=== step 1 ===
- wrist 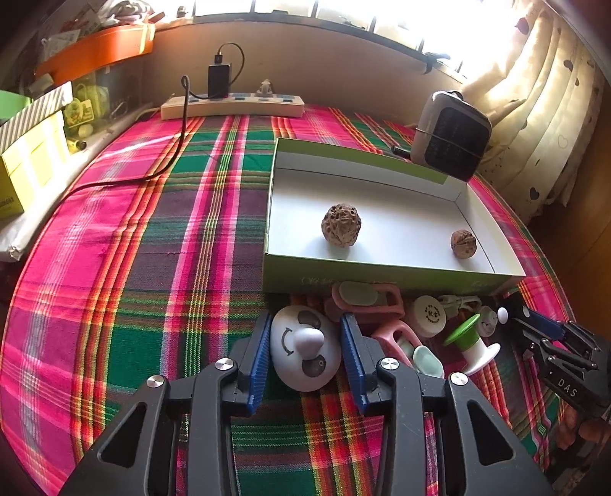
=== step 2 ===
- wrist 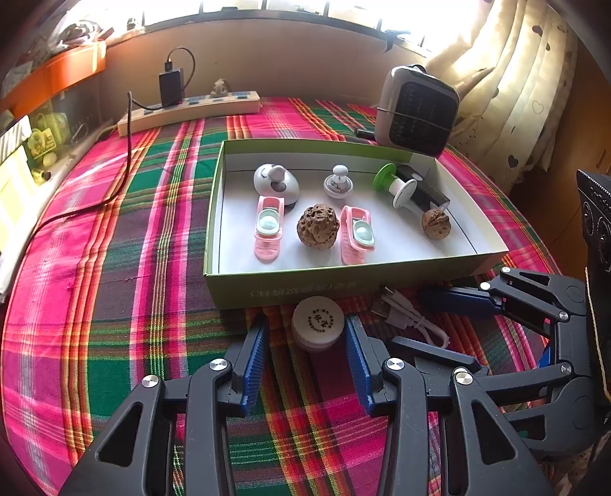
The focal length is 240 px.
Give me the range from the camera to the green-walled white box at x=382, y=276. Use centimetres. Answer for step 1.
13

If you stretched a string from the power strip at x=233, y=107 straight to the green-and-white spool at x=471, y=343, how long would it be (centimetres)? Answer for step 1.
43

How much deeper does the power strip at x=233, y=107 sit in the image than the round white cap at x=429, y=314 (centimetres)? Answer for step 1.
19

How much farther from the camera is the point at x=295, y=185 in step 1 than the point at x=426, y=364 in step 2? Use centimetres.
11

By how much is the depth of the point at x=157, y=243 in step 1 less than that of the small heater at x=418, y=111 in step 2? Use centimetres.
9

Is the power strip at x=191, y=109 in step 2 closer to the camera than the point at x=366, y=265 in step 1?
nope

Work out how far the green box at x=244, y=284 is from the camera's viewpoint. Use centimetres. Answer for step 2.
11

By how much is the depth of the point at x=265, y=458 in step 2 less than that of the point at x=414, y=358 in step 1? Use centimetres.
2

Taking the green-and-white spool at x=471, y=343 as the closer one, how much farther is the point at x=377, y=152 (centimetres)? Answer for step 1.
19

